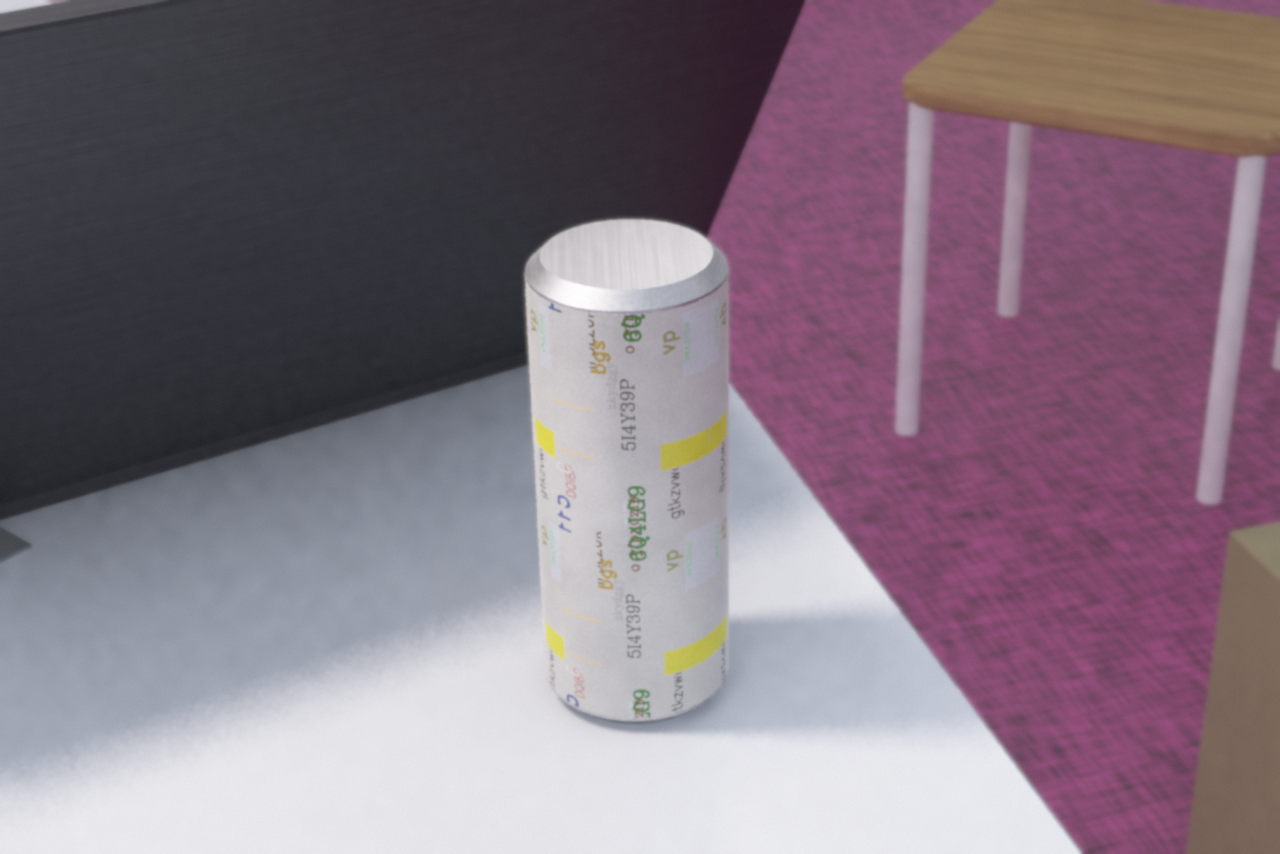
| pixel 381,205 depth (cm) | 65 |
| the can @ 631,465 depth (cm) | 54 |
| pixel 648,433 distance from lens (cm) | 53 |
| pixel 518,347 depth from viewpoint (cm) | 76 |
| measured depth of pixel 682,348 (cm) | 53 |
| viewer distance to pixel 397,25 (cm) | 58 |
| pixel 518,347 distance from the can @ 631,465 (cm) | 23 |
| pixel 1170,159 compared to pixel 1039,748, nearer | pixel 1039,748 |
